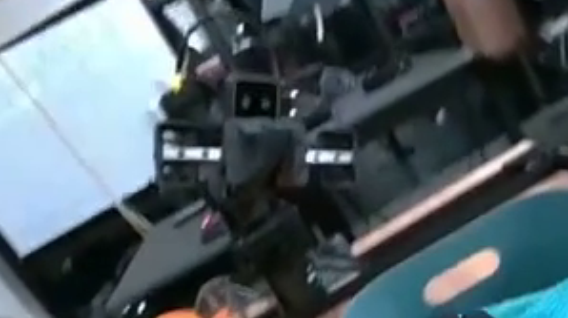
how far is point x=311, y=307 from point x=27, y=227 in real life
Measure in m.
About 3.019 m.
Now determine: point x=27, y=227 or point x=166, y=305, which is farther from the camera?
Point x=27, y=227.
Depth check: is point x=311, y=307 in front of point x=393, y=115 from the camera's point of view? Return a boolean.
True
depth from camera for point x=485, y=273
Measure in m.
About 0.436 m.
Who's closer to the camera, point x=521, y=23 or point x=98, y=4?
Point x=521, y=23.
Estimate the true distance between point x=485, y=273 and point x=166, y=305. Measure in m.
About 0.793 m.
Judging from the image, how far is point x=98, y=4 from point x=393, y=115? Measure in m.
About 2.787 m.
